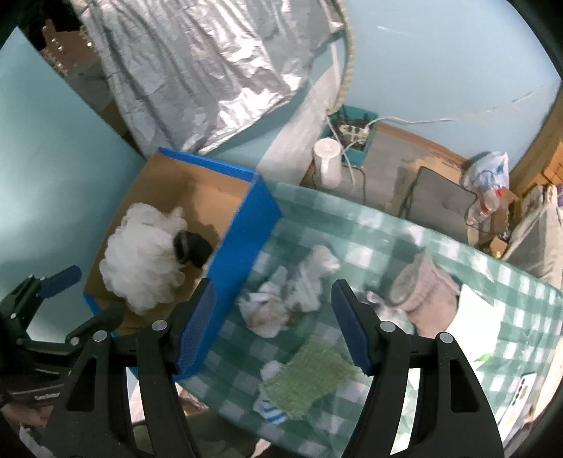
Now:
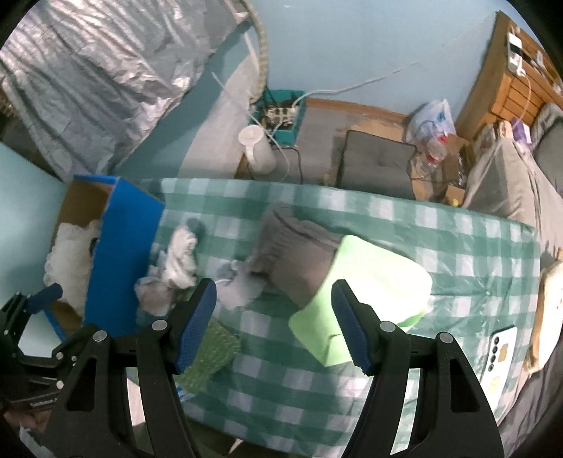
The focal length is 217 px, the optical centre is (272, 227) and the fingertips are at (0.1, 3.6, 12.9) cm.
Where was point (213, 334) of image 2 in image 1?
[329, 361]
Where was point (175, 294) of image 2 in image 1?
[291, 317]
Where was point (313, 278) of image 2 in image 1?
[444, 319]
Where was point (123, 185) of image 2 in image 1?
[258, 183]
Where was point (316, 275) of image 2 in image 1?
[446, 317]
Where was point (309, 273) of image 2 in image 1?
[443, 315]
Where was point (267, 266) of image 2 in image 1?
[416, 306]
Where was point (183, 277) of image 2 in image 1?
[312, 302]
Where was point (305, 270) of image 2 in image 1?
[442, 311]
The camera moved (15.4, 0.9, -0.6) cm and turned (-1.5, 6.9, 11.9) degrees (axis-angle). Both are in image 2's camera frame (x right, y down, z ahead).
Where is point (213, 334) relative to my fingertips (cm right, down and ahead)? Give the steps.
Same point in image 1: (329, 361)
Lens distortion: too large to triangulate
Depth: about 25.2 cm
Right of the camera: about -7.7 cm
Down from the camera: about 13.9 cm
Offset = (right, down, depth) - fingertips = (-7.7, 13.9, 25.2) - (0.1, 3.6, 12.9) = (-7.8, 10.3, 12.3) cm
Would the fingertips close on that exact spot? no
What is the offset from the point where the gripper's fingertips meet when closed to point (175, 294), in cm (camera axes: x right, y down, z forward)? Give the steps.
Same point in image 1: (291, 317)
Lens distortion: too large to triangulate
Depth: about 27.7 cm
Right of the camera: about -13.8 cm
Down from the camera: about 9.5 cm
Offset = (right, down, depth) - fingertips = (-13.8, 9.5, 27.7) - (0.1, 3.6, 12.9) = (-13.9, 5.9, 14.8) cm
Would the fingertips close on that exact spot? no
